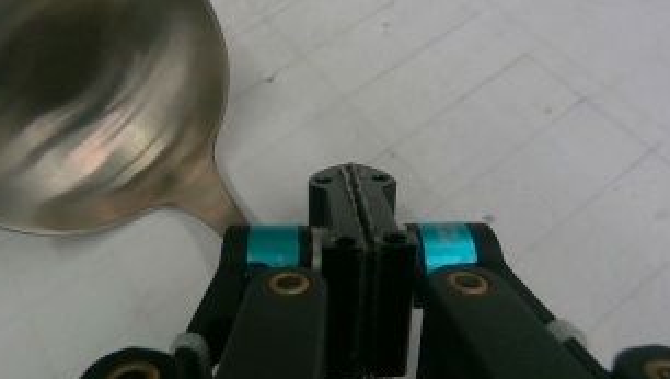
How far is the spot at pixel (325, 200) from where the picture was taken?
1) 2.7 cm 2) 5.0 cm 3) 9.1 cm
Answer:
3) 9.1 cm
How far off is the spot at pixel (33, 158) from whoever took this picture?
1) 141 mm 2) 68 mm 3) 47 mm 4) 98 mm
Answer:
4) 98 mm
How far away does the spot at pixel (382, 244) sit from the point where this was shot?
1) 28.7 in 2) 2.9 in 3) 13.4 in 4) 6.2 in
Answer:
2) 2.9 in
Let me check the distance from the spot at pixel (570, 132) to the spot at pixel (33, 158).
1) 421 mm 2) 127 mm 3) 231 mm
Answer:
2) 127 mm
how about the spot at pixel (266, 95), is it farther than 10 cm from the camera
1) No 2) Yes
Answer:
2) Yes
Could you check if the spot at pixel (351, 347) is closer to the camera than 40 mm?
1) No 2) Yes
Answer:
1) No
